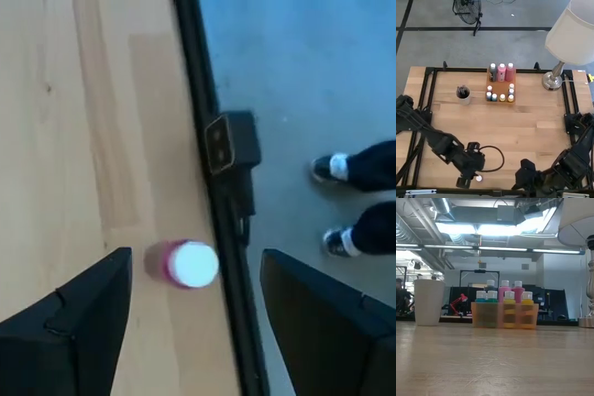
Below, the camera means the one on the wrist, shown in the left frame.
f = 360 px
Q: Forward gap along the gripper's axis between gripper tips and the pink pot at 184,264? Round it.
A: 9cm.
Q: need the TCP aimed at the pink pot at 184,264, camera frame up or down?
A: Down.
